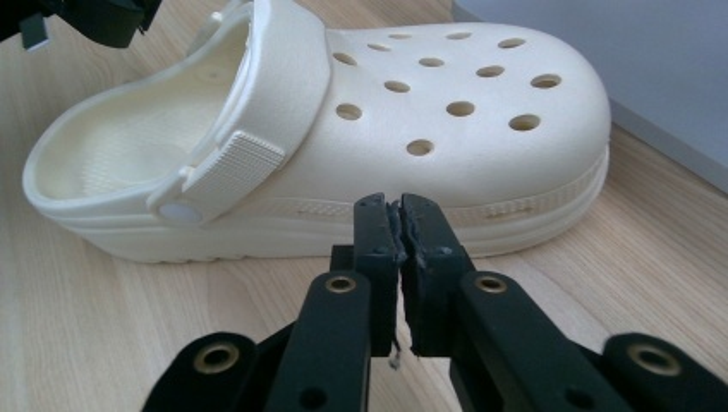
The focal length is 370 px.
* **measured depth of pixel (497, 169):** 14cm
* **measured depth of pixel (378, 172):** 13cm
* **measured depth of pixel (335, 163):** 14cm
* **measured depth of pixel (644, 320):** 15cm
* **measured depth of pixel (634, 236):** 16cm
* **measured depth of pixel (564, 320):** 15cm
